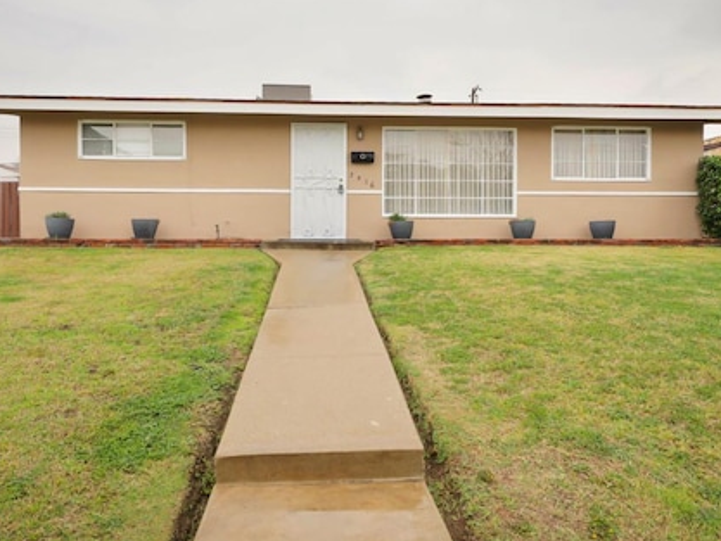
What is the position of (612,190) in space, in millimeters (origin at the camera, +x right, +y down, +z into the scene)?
(5597, -1789, 11985)

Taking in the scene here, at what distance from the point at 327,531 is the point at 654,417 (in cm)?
194

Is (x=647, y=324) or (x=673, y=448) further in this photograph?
(x=647, y=324)

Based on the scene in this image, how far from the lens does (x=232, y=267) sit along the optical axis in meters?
7.55

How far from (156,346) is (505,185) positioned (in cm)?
949

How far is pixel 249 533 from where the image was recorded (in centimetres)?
216

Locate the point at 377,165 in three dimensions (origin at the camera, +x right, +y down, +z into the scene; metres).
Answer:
(0.37, -2.31, 11.52)

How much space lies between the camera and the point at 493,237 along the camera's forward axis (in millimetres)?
11848

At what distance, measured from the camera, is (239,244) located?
35.1ft

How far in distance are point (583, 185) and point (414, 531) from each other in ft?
36.8

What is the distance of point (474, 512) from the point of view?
233 cm

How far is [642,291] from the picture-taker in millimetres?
5601

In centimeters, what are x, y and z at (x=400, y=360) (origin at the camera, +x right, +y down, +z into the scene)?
(29, 65, 395)

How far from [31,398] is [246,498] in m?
1.66

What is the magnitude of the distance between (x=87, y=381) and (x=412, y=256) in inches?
237

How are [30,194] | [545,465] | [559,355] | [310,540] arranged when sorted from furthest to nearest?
[30,194], [559,355], [545,465], [310,540]

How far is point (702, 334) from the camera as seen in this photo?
416cm

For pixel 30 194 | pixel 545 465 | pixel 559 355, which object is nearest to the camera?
pixel 545 465

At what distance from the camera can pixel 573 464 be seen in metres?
2.62

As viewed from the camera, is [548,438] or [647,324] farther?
[647,324]

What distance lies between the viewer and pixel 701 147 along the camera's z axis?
12028 millimetres

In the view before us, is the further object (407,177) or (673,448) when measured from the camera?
(407,177)

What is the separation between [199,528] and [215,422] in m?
0.88
